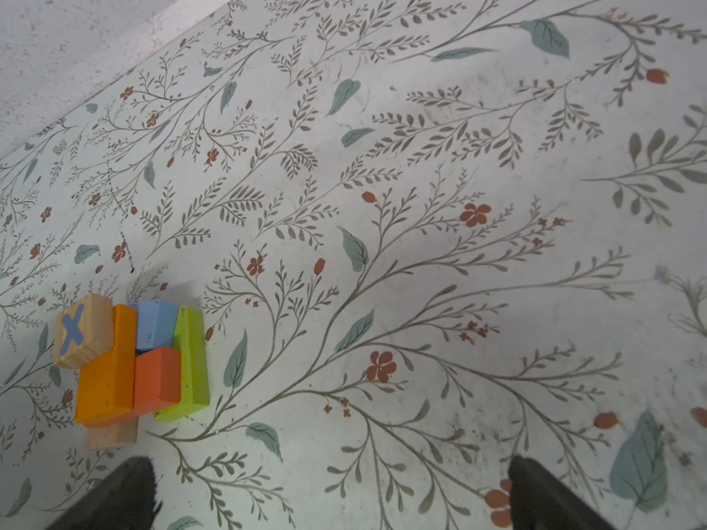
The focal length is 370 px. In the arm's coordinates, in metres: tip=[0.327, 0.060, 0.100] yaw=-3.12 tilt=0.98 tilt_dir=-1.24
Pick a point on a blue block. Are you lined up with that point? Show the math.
Blue block: pixel (157, 313)
Going straight down, the gripper lands at: (413, 470)
Gap right in the picture: about -0.141 m
Gap up in the picture: about 0.081 m
Picture right, in the arm's axes = (cos(yaw), sin(yaw)) = (cos(-3.12), sin(-3.12)) = (-1.000, -0.022)
Picture up, in the arm's axes = (-sin(yaw), cos(yaw)) = (0.022, -1.000)
Move = gap right * picture right + gap up * picture up = -0.141 * (-1.000, -0.022) + 0.081 * (0.022, -1.000) = (0.143, -0.078) m
New position = tip + move = (0.327, 0.060) + (0.143, -0.078) = (0.470, -0.018) m
Length of the move = sqrt(0.143^2 + (-0.078)^2) = 0.163 m
Lined up (within 0.02 m)? 0.163 >= 0.02, so no
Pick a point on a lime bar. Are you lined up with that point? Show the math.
Lime bar: pixel (190, 317)
Going straight down, the gripper lands at: (413, 470)
Gap right in the picture: about -0.132 m
Gap up in the picture: about 0.082 m
Picture right, in the arm's axes = (cos(yaw), sin(yaw)) = (cos(-3.12), sin(-3.12)) = (-1.000, -0.022)
Picture up, in the arm's axes = (-sin(yaw), cos(yaw)) = (0.022, -1.000)
Move = gap right * picture right + gap up * picture up = -0.132 * (-1.000, -0.022) + 0.082 * (0.022, -1.000) = (0.134, -0.079) m
New position = tip + move = (0.327, 0.060) + (0.134, -0.079) = (0.461, -0.019) m
Length of the move = sqrt(0.134^2 + (-0.079)^2) = 0.156 m
Lined up (within 0.02 m)? 0.156 >= 0.02, so no
